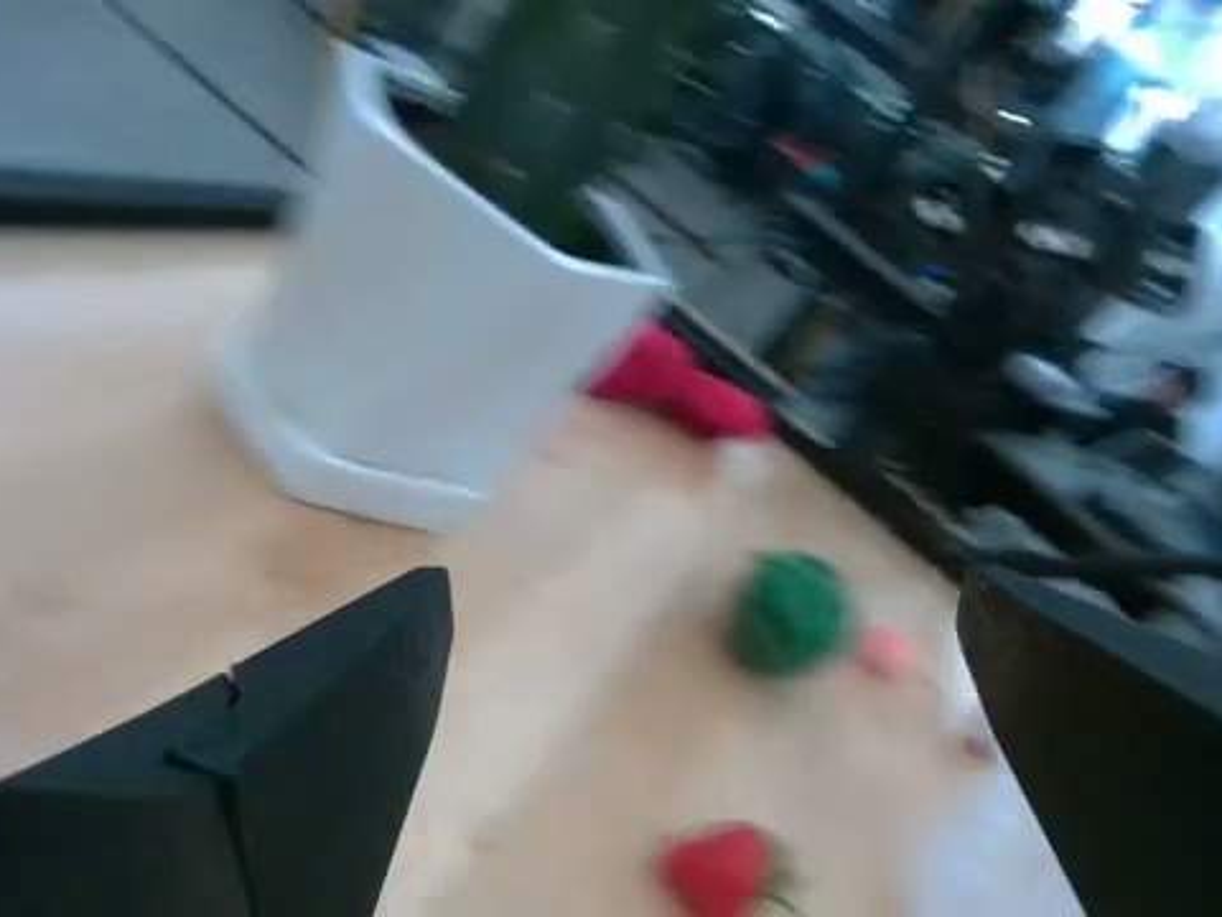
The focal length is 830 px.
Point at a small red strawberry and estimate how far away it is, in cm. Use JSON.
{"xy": [724, 874], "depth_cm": 27.1}
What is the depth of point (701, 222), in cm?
475.9
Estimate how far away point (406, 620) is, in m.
0.090
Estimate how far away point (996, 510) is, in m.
1.038
